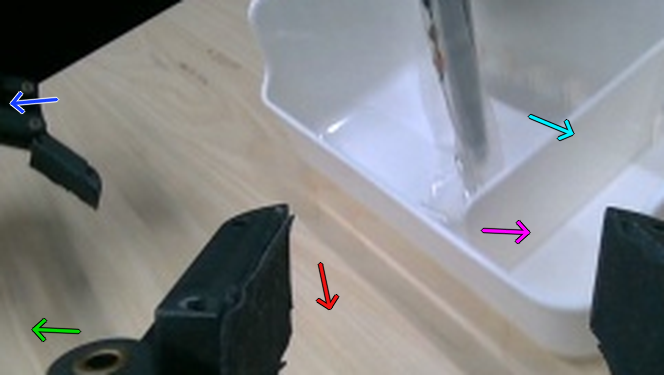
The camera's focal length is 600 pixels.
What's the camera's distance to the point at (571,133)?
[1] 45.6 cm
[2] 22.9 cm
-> 2
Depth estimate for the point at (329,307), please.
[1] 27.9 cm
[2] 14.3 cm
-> 1
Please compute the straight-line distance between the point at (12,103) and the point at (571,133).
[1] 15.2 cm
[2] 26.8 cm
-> 2
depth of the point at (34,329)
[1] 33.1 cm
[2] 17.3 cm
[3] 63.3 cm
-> 1
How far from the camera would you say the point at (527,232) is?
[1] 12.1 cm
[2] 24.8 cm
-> 2
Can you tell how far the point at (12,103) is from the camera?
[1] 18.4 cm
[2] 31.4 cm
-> 2
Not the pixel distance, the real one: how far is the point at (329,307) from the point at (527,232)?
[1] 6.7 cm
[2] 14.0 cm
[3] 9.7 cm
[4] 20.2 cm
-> 3
